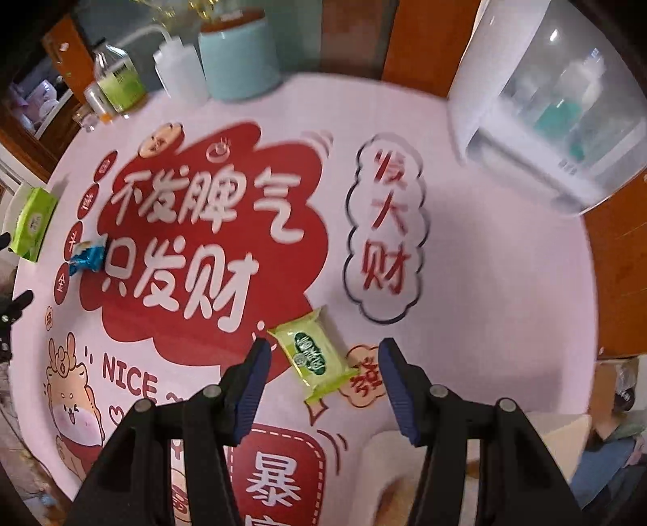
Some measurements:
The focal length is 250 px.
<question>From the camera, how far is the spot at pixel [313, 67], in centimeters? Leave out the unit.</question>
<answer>31.7</answer>
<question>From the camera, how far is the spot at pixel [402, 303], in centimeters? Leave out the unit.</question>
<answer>21.1</answer>
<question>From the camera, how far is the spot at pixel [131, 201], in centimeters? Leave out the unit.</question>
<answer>23.1</answer>
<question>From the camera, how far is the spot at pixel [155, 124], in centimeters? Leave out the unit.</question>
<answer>26.7</answer>
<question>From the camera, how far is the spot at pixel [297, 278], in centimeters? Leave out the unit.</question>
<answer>21.4</answer>
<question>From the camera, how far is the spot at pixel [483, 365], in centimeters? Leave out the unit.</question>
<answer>19.8</answer>
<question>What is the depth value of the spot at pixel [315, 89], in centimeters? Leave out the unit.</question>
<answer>28.0</answer>
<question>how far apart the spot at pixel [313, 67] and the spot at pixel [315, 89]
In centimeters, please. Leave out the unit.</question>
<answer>10.7</answer>
